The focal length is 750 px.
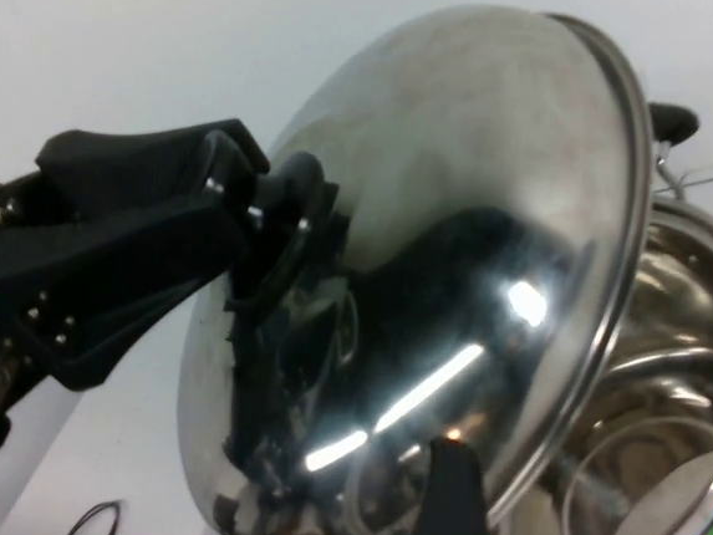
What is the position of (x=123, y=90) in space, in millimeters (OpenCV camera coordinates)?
(-240, -183, 786)

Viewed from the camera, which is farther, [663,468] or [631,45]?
[631,45]

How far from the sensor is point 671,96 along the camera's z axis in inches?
20.58

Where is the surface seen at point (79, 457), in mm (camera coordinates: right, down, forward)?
(-380, 260, 1030)

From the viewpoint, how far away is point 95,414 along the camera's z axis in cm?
107.4

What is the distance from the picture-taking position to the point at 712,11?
1.484ft

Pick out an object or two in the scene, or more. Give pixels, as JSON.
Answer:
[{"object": "black knob", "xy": [295, 181]}]

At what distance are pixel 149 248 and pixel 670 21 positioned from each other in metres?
0.40

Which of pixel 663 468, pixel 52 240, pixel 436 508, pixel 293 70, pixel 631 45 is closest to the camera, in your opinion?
pixel 436 508

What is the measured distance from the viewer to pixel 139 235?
0.18 meters

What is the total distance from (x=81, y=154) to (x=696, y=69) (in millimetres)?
421

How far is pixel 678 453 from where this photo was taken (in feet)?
1.37

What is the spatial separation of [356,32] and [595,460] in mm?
350

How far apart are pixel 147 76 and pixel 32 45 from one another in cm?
14.5

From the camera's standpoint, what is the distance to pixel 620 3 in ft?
1.55

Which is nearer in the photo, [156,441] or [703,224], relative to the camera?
[703,224]

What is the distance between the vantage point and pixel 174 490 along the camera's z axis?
2.627 ft

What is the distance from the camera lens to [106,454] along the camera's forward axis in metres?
0.98
